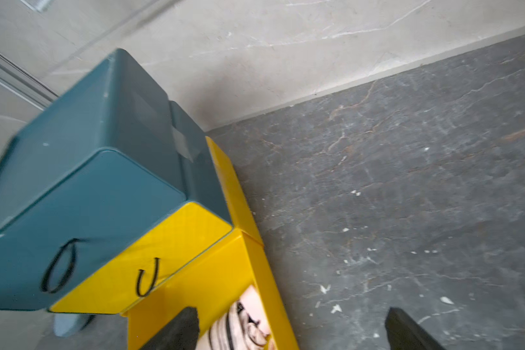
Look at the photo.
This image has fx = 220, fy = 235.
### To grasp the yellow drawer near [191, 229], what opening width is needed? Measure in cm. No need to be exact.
around 5 cm

